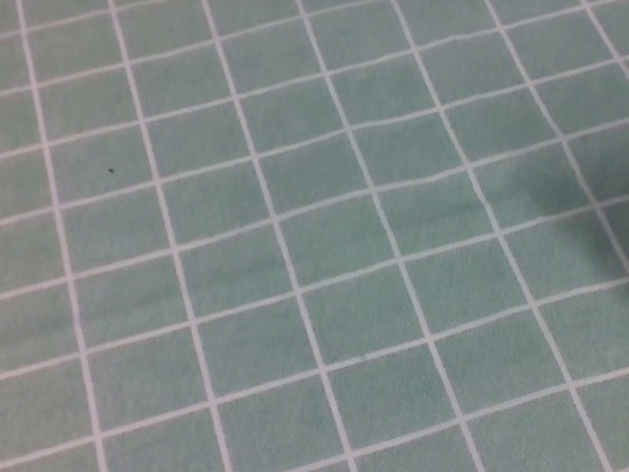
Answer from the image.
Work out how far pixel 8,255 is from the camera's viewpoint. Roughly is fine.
447 millimeters.

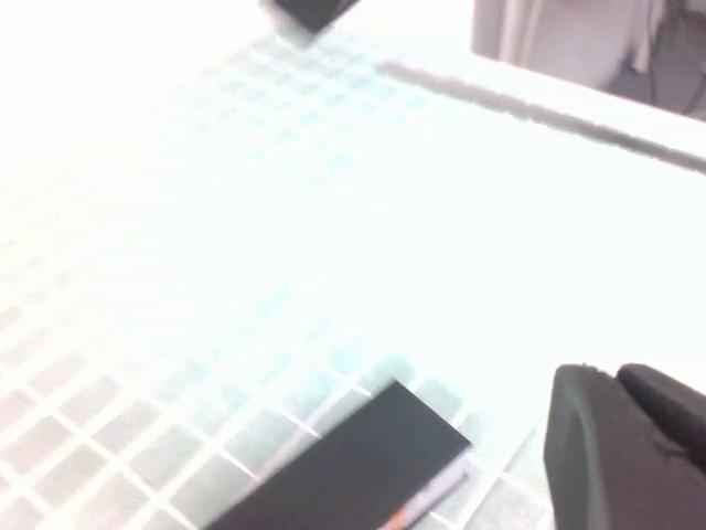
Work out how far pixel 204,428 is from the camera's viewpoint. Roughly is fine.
457 millimeters.

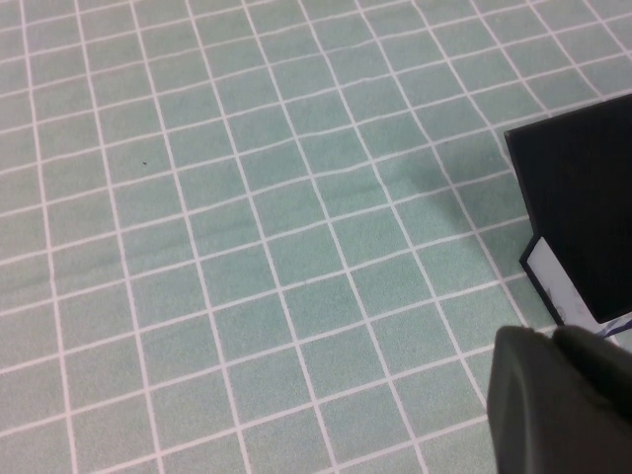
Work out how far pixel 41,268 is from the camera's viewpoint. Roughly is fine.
415 millimeters.

